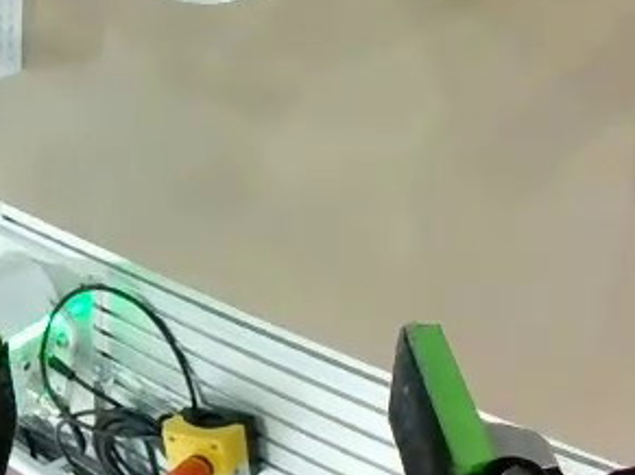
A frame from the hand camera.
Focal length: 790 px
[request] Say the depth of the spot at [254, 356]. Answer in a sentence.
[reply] From the viewpoint of this photo, the spot at [254, 356] is 76.5cm away.
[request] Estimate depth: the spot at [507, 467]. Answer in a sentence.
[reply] The estimated depth of the spot at [507, 467] from the camera is 11.6cm.
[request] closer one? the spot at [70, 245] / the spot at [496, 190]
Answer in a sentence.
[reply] Between the spot at [70, 245] and the spot at [496, 190], the one closer to the camera is the spot at [496, 190].
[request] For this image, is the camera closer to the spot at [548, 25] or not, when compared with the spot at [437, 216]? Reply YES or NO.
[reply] YES.
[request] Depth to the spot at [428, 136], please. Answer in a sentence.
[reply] The distance from the camera to the spot at [428, 136] is 45.0cm.
